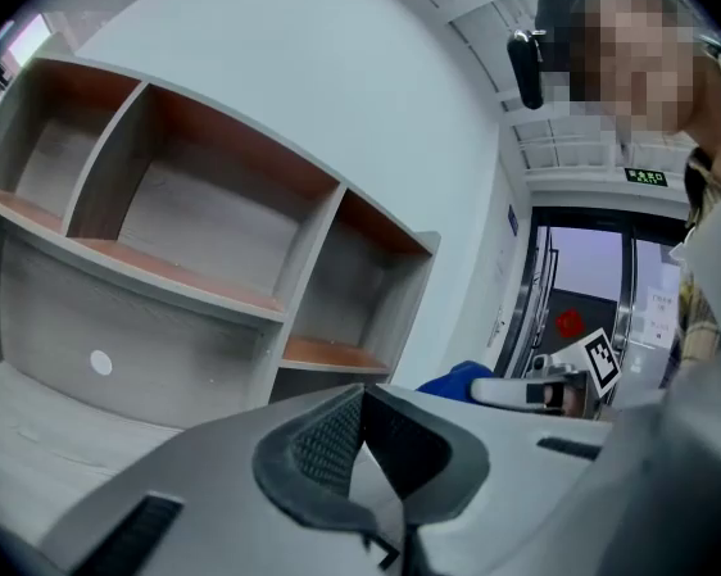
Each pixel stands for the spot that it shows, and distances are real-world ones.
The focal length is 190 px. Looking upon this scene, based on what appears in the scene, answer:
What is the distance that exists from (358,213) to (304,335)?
27.9 cm

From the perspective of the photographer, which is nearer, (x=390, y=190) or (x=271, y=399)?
(x=271, y=399)

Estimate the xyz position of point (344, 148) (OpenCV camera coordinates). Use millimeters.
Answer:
(-38, -324, 396)

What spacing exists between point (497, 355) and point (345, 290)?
1747 mm

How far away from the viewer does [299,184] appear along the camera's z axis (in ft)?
0.993

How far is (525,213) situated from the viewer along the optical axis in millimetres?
1424

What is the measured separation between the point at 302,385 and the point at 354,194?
425mm

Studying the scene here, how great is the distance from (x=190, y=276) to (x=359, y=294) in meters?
0.352

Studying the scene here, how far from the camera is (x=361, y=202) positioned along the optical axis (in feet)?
0.998

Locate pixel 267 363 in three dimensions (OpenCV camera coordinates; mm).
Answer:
(-138, 111, 260)

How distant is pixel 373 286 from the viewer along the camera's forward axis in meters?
0.502

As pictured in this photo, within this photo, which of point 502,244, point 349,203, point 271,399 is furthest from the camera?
point 502,244

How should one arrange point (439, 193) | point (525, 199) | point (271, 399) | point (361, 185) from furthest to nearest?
point (525, 199) > point (439, 193) > point (361, 185) > point (271, 399)

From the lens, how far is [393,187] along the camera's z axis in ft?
1.611

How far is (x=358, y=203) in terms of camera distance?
1.021ft

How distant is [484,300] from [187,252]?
131.0 centimetres

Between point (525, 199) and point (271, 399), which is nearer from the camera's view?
point (271, 399)

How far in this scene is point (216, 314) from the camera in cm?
29.7

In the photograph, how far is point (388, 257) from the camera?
50.7 cm

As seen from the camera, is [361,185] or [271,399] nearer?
[271,399]

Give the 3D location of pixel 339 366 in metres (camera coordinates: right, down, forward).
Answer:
(-0.036, 0.132, 0.311)

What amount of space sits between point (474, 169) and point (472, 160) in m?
0.043

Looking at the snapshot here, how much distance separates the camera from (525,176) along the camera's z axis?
1.354m
